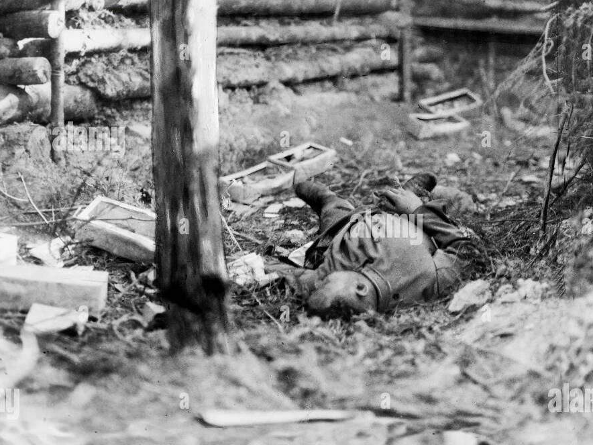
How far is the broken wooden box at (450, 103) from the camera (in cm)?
594.5
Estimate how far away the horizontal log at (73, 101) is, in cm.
487.1
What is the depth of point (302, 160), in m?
5.219
